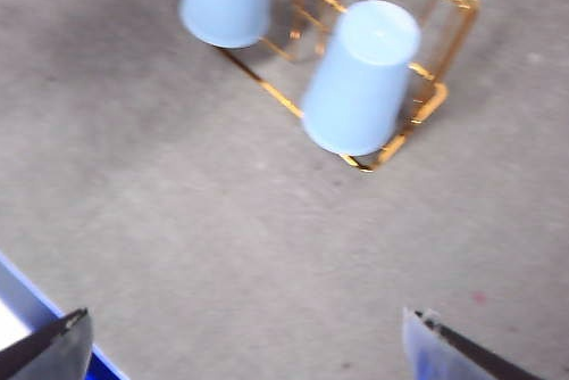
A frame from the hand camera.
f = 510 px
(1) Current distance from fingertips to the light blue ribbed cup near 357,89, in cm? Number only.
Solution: 29.0
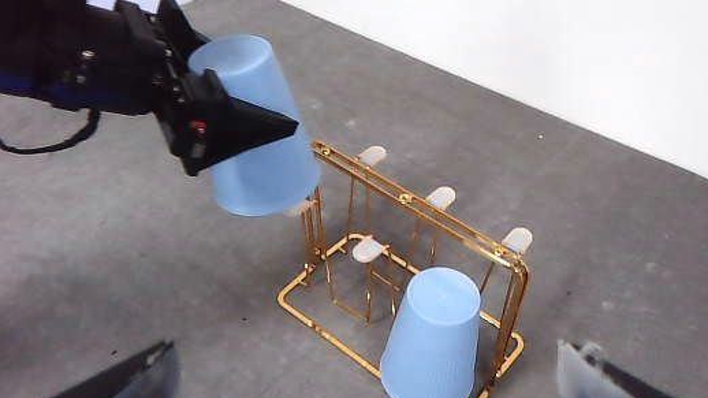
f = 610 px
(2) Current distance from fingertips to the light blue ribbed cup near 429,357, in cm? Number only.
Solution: 35.2
